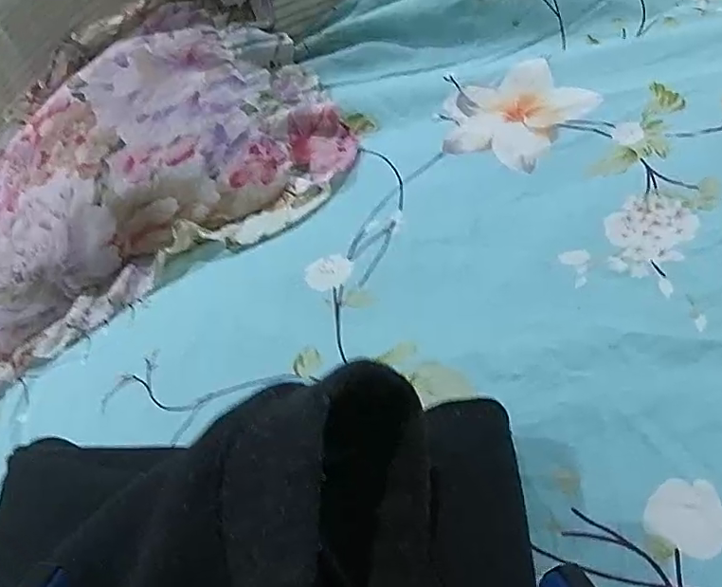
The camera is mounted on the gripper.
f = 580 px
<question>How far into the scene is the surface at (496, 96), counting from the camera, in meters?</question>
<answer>0.400 meters</answer>
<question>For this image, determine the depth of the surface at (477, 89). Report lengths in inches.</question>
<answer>16.2 inches</answer>
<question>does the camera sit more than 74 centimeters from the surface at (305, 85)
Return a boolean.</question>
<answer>False</answer>
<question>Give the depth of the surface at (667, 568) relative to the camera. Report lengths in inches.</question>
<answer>5.8 inches</answer>
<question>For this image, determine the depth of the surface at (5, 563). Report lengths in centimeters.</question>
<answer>20.4 centimeters</answer>
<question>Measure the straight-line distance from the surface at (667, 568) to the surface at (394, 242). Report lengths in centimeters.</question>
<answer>24.2 centimeters</answer>
